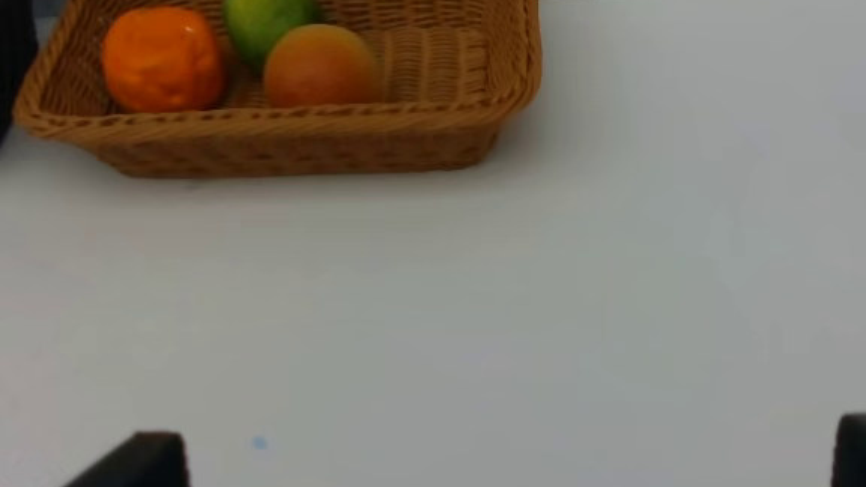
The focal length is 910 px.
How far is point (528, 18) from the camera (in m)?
0.55
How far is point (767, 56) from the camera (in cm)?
61.2
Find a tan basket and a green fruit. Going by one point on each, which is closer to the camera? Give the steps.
Tan basket: at (442, 3), depth ≈ 64.1 cm
Green fruit: at (268, 3), depth ≈ 56.1 cm
Compare the depths: 56.1 < 64.1
Closer: green fruit
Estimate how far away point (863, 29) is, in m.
0.63
